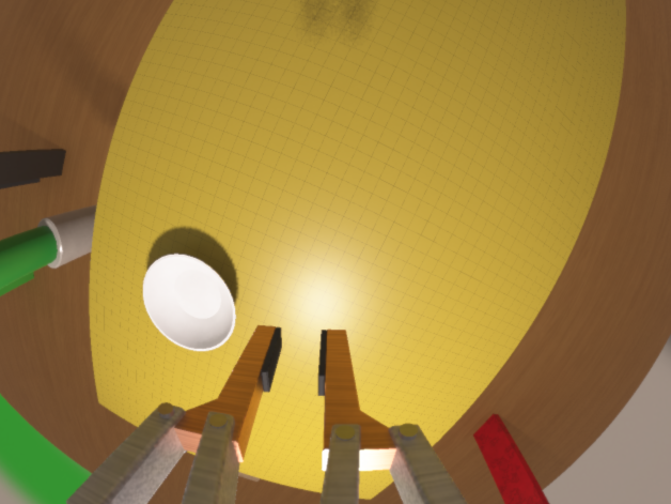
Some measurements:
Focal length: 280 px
(1) Now find how far the spot at pixel (x=285, y=95) is from the bowl at pixel (x=189, y=302).
Solution: ~297 mm
(2) Less than 800 mm between the lens and the bowl at pixel (x=189, y=302)? Yes or no?
Solution: yes
(3) I'd like the distance from the camera to the spot at pixel (x=137, y=291).
Solution: ~357 mm
(4) So how far away from us is the spot at pixel (x=285, y=95) in this picture?
Solution: ~292 mm
(5) I want to know how far the spot at pixel (x=341, y=9) is from the camera.
Solution: ~260 mm
(6) Determine whether the spot at pixel (x=147, y=345) is positioned at a distance of less than 200 mm from the camera. Yes or no?
Solution: no
(7) Which is the closer of the two, the spot at pixel (x=529, y=136) or the spot at pixel (x=196, y=390)?
Solution: the spot at pixel (x=529, y=136)
(8) Give me the range from the camera to the spot at pixel (x=390, y=98).
Solution: ~295 mm
